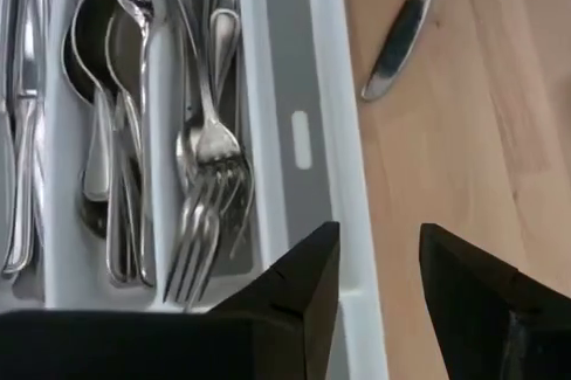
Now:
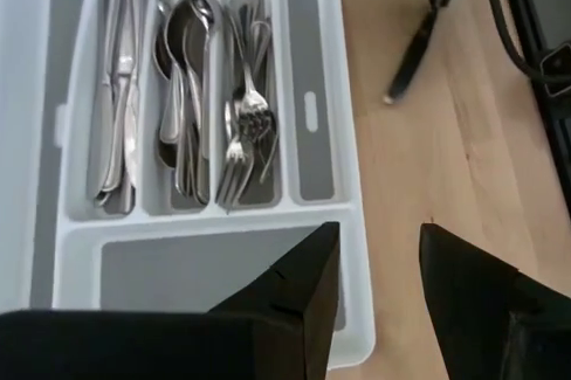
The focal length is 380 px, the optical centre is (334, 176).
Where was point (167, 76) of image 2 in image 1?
[89, 99]
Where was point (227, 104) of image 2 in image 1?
[179, 137]
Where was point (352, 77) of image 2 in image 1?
[357, 85]
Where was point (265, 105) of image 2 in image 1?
[233, 143]
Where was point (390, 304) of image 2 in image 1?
out of view
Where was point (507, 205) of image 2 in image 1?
[566, 257]
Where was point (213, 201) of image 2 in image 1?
[162, 295]
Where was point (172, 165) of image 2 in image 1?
[102, 235]
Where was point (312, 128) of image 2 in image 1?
[304, 164]
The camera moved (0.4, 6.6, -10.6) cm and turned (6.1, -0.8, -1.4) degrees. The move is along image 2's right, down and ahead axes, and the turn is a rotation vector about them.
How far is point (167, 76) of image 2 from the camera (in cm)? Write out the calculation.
In image 1: (89, 99)
Lens distortion: small
With the camera's turn undone = (89, 99) rotated by (-6.1, 0.8, 1.4) degrees = (102, 135)
Disparity in x = 102 - 167 = -65 px
Pixels from centre = 102 - 334 = -232 px
Depth = (focal length × move right - pixels from centre × move ahead) / disparity = (380 × 0.4 - (-232) × (-10.6)) / (-65) = (152 - 2459.2) / (-65) = -2307.2 / (-65) = 35.5 cm
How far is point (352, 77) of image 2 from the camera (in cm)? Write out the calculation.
In image 1: (357, 85)
Lens distortion: small
With the camera's turn undone = (357, 85) rotated by (-6.1, 0.8, 1.4) degrees = (364, 127)
Disparity in y = 127 - 77 = 50 px
Pixels from centre = 127 - 176 = -49 px
Depth = (focal length × move down - pixels from centre × move ahead) / disparity = (380 × 6.6 - (-49) × (-10.6)) / 50 = (2508 - 519.4) / 50 = 1988.6 / 50 = 39.8 cm
